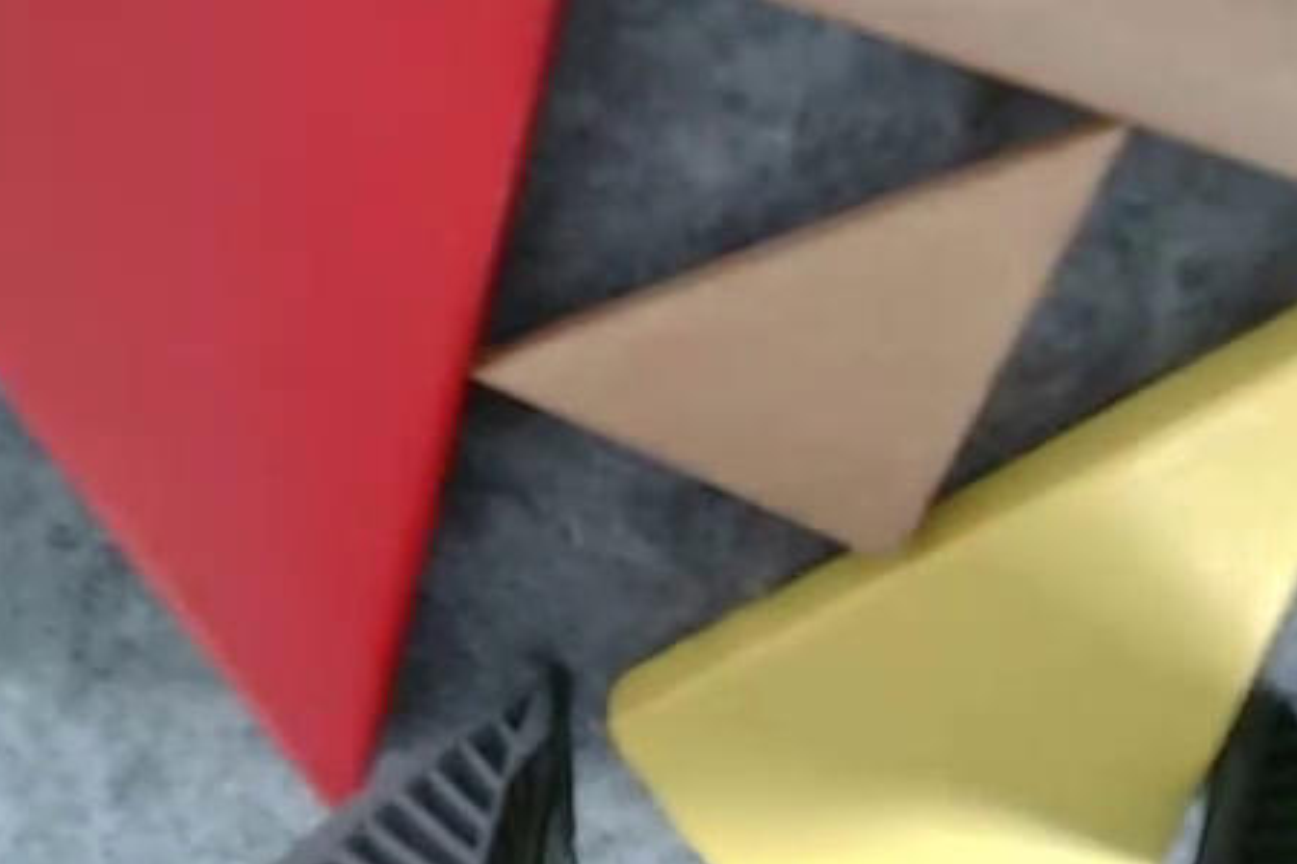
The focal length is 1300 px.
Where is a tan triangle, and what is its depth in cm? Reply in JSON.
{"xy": [810, 385], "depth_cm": 9.9}
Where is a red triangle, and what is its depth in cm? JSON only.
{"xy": [206, 215], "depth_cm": 9.1}
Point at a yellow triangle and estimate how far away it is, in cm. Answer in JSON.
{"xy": [1009, 732], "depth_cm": 11.5}
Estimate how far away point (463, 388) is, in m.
0.098
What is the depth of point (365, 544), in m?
0.101
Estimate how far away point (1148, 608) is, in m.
0.110
